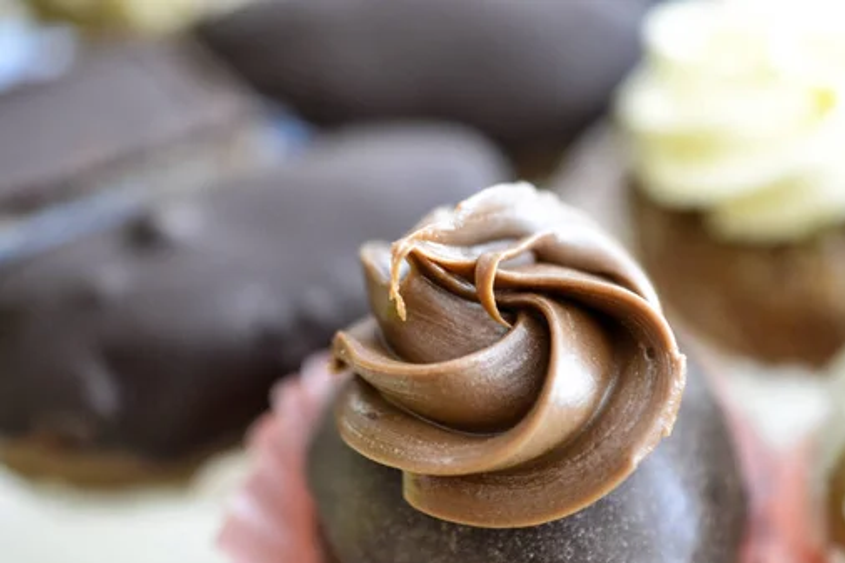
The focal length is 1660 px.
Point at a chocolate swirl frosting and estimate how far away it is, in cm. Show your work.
Location: (506, 361)
Opposite edges: (336, 341), (683, 385)
Size in pixels = √((683 - 336)² + (385 - 341)²) = 350 px
True size ≈ 2.7 cm
Depth = focal length × true size / size in pixels = 1660 × 2.7 / 350 = 12.8 cm
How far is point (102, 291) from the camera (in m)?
0.17
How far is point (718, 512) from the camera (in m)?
0.14
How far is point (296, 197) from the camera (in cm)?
17.7
